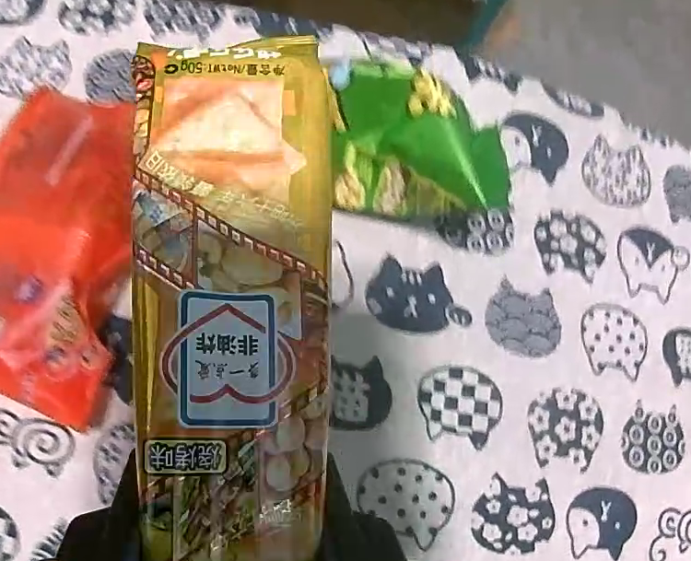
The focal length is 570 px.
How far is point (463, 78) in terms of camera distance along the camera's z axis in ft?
0.897

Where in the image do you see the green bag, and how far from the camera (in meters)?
(421, 147), 0.214 meters

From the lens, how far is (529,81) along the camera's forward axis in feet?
0.923

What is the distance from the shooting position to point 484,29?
0.479 meters

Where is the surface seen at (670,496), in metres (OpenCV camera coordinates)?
(0.167, 0.100, 0.235)

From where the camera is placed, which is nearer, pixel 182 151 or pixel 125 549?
pixel 125 549

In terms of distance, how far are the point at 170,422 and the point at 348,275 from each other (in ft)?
0.543

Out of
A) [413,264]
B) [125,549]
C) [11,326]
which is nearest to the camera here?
[125,549]

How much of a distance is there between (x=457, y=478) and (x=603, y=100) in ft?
2.820

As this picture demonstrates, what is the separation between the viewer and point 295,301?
3.88 inches

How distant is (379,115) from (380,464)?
0.453 ft

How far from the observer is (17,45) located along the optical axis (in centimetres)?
24.4

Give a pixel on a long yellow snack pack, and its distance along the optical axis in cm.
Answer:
(232,378), 9.2 cm

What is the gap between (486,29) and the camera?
1.580ft

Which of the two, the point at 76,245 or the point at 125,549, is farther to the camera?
the point at 76,245

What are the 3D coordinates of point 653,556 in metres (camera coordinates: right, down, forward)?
(0.157, 0.125, 0.223)

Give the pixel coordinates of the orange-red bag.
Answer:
(16, 258)

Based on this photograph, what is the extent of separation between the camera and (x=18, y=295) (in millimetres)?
181

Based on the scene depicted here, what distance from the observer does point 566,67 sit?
0.887 meters

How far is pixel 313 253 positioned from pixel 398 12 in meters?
0.423
